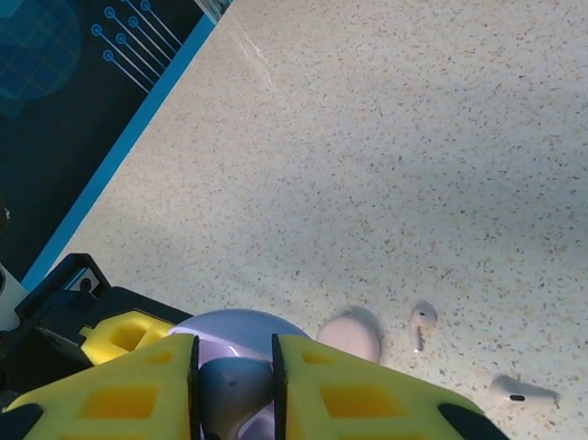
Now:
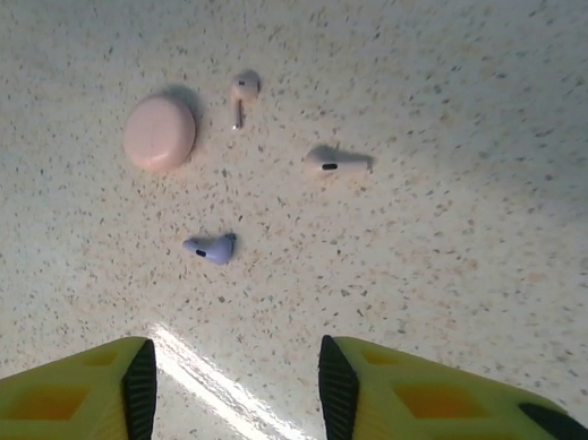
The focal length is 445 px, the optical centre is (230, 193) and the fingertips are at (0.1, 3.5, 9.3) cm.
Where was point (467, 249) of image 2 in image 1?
out of view
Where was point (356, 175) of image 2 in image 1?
[542, 409]
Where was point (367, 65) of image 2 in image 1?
[537, 308]
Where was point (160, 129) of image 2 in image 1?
[352, 344]
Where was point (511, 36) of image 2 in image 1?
out of view
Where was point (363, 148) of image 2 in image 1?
[545, 383]
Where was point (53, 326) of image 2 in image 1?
out of view
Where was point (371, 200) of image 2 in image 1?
[562, 436]
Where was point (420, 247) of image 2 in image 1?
out of view
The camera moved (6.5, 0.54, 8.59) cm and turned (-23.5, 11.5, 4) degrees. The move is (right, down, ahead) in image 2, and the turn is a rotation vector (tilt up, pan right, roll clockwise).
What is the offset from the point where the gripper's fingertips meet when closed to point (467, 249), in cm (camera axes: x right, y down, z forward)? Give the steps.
Same point in image 1: out of view, so can't triangulate
Depth ≈ 20.7 cm
Right of the camera = (x − centre x) × depth ÷ focal length = (467 − 230) × 20.7 ÷ 445 = 11.0 cm
Down from the camera = (y − centre y) × depth ÷ focal length = (249 − 193) × 20.7 ÷ 445 = 2.6 cm
Offset = (right, down, depth) − fingertips = (11.0, 2.6, 20.7) − (0.1, 3.5, 9.3) = (10.9, -0.9, 11.4) cm
Between the fingers? no
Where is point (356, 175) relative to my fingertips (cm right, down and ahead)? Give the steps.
Same point in image 1: (542, 409)
Lens distortion: too large to triangulate
Depth ≈ 23.4 cm
Right of the camera = (x − centre x) × depth ÷ focal length = (356 − 230) × 23.4 ÷ 445 = 6.6 cm
Down from the camera = (y − centre y) × depth ÷ focal length = (175 − 193) × 23.4 ÷ 445 = -0.9 cm
Offset = (right, down, depth) − fingertips = (6.6, -0.9, 23.4) − (0.1, 3.5, 9.3) = (6.5, -4.4, 14.1) cm
Between the fingers? no
